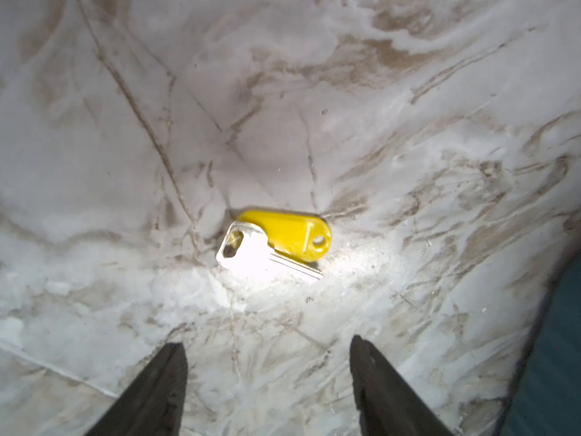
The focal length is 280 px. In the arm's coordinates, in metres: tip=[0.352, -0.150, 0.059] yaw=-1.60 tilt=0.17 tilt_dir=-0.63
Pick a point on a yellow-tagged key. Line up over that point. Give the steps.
Yellow-tagged key: at (284, 236)
Where the gripper would land: (260, 273)
Error right in the image ≈ 0.011 m
Error up in the image ≈ 0.020 m
Image right, in the arm's axes = (cos(yaw), sin(yaw)) = (cos(-1.60), sin(-1.60)) = (-0.029, -1.000)
Image up, in the arm's axes = (-sin(yaw), cos(yaw)) = (1.000, -0.029)
Move = error right × image right + error up × image up = 0.011 × (-0.029, -1.000) + 0.020 × (1.000, -0.029) = (0.020, -0.012) m
Goal = tip + move = (0.352, -0.150) + (0.020, -0.012) = (0.372, -0.162) m
Distance to move = √(0.020² + (-0.012)²) = 0.023 m
Lined up already (within 0.02 m)? 0.023 ≥ 0.02, so no
